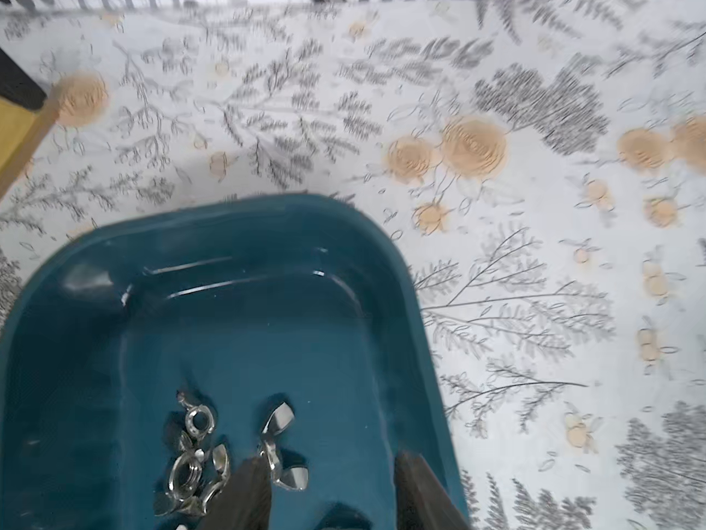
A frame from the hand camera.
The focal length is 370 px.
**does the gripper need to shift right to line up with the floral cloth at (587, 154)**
Yes

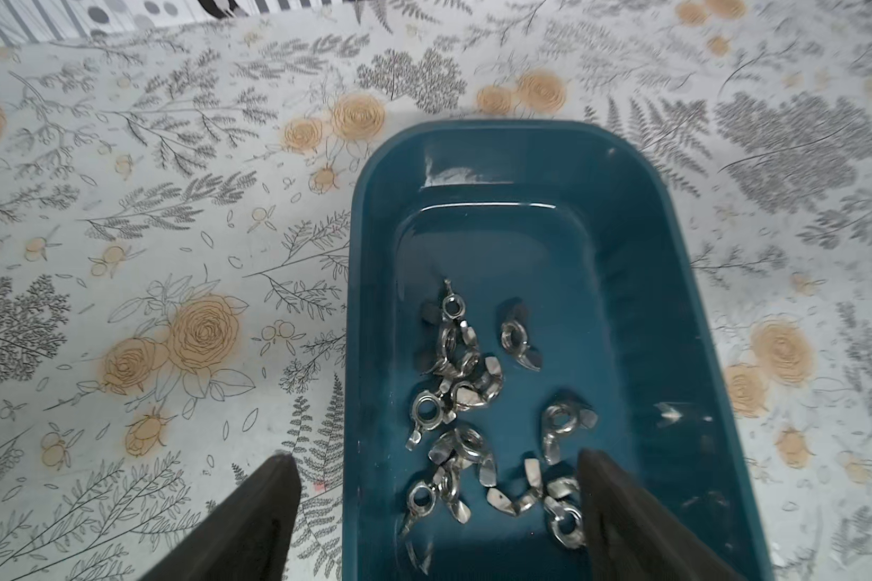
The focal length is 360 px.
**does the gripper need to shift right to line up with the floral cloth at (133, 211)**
No

